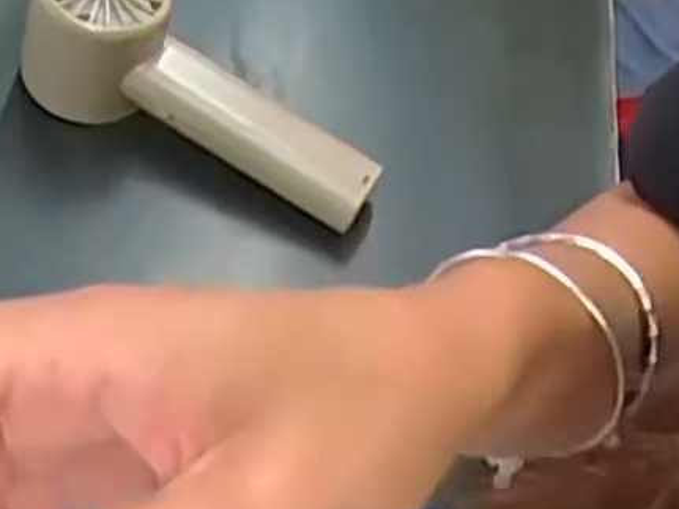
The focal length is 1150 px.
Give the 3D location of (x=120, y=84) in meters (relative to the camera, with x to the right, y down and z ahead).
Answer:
(-0.088, -0.069, 0.458)

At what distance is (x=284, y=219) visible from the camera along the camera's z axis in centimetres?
46.9

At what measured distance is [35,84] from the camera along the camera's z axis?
46.5 cm

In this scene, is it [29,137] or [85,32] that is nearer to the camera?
[85,32]

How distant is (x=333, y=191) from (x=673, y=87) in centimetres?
15.0

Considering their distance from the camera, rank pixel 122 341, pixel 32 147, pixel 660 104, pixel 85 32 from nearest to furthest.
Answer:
pixel 122 341 < pixel 660 104 < pixel 85 32 < pixel 32 147

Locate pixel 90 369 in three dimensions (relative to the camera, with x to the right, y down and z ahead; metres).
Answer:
(-0.042, 0.019, 0.192)

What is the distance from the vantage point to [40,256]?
471 millimetres

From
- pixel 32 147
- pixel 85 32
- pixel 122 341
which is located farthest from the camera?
pixel 32 147

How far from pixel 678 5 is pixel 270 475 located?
70.8cm

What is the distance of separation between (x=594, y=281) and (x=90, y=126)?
0.773 feet

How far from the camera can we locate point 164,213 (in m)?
0.477

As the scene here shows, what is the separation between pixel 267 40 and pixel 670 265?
22.11 inches

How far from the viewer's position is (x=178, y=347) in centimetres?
20.1

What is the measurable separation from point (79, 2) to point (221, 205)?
0.099 metres

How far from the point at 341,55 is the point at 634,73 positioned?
0.222 meters

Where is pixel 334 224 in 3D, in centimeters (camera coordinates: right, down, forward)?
(-0.2, -1.2, 46.7)

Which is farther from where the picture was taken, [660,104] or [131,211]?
[131,211]

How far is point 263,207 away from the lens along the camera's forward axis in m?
0.469

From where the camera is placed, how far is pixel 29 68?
0.463 metres

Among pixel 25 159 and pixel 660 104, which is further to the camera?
pixel 25 159

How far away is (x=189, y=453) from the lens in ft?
0.663

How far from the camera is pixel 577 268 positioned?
325 mm
